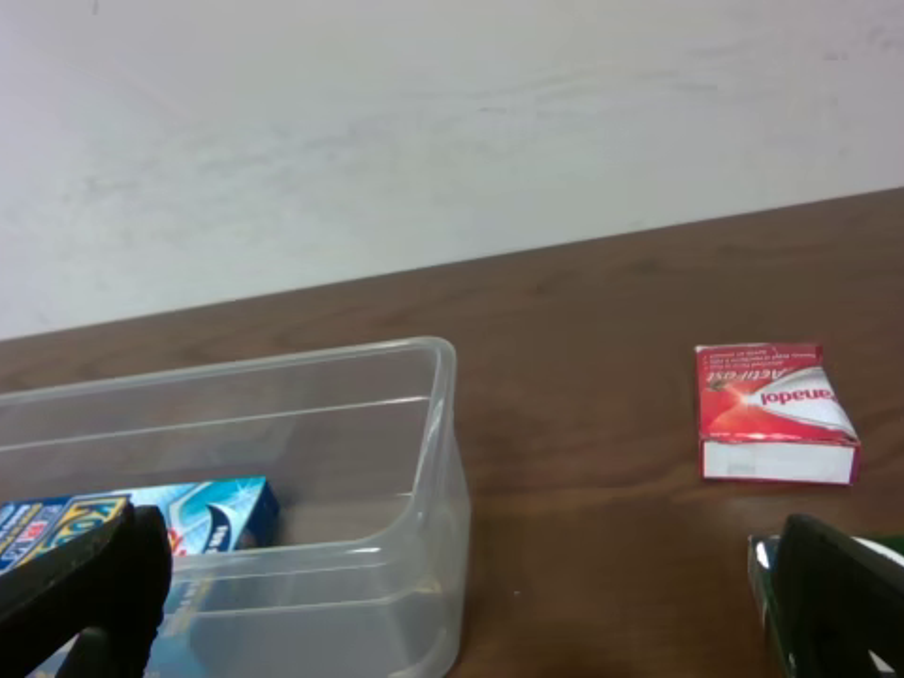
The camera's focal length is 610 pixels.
Operator: Between saying the red-and-white box at (774, 430) is on the photo's right and saying it is on the photo's left, which is accurate, the first or the second?
Robot: The first
Operator: If the red-and-white box at (774, 430) were nudged toward the picture's centre line, which way would it travel, left or right?
Robot: Left
